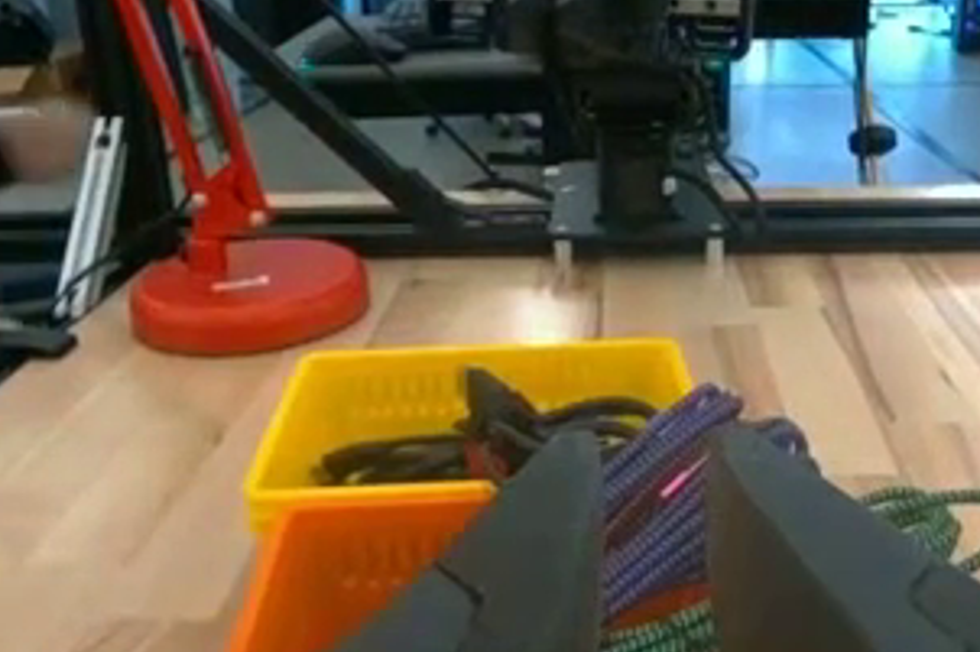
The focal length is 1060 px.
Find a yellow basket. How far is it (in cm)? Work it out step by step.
Position in the image: (361, 397)
Edge pixels: (260, 447), (684, 368)
Apparent size = √((684 − 260)² + (447 − 368)²) = 431 px
Actual size ≈ 16.4 cm
Depth = focal length × actual size / apparent size = 1060 × 16.4 / 431 = 40.3 cm
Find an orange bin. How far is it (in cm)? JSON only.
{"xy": [342, 559], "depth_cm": 32.3}
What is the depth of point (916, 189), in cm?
86.3
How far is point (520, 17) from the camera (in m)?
0.542
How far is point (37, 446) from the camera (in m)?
0.512
